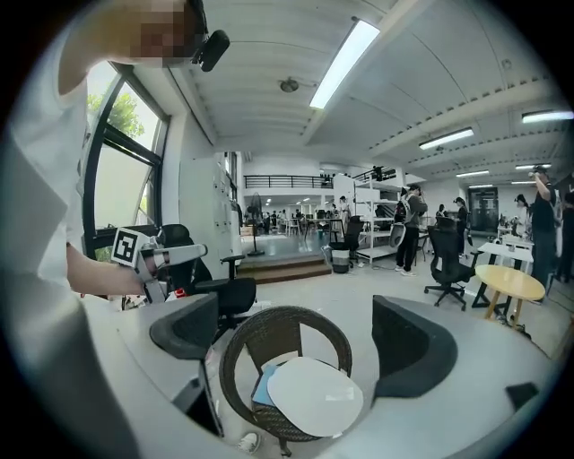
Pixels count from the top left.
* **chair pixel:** <236, 345>
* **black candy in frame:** no
